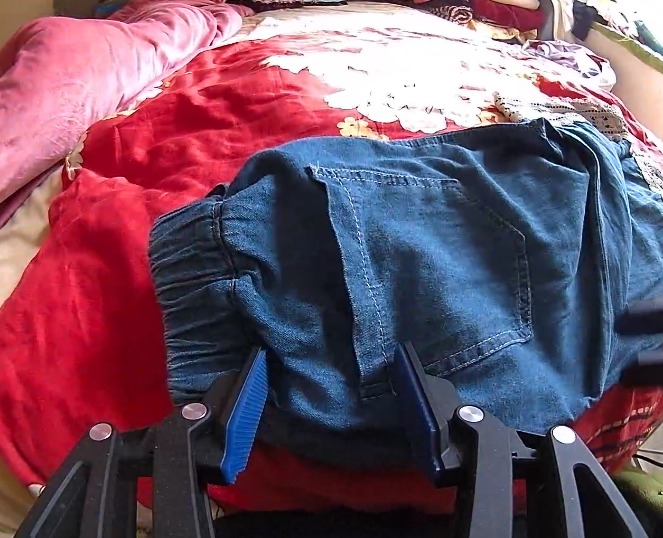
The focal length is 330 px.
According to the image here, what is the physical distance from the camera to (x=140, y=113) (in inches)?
10.40

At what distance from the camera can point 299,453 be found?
113 millimetres

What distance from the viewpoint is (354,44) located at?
47.8 cm

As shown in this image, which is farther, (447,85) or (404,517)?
(447,85)

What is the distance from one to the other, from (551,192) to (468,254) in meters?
0.087

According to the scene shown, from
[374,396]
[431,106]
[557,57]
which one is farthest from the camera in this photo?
[557,57]

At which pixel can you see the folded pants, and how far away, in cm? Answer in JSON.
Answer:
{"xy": [427, 264], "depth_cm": 13.6}

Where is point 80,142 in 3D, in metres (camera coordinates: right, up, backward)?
(-0.267, 0.137, -0.251)

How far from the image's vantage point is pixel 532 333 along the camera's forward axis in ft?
0.448

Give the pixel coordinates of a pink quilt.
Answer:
(57, 111)

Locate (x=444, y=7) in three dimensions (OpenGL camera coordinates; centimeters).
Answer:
(58.0, 135.6, -120.2)

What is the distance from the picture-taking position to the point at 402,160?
18.2 cm

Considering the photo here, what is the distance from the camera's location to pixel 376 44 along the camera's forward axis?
0.477 m

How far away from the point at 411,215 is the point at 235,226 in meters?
0.084

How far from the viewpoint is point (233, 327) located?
0.116m

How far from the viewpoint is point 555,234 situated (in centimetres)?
15.5

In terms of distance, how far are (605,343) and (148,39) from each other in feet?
2.208

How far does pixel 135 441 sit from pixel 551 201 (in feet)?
0.764

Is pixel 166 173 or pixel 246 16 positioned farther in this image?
pixel 246 16

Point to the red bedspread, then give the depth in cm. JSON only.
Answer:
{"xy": [83, 317], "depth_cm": 15.3}
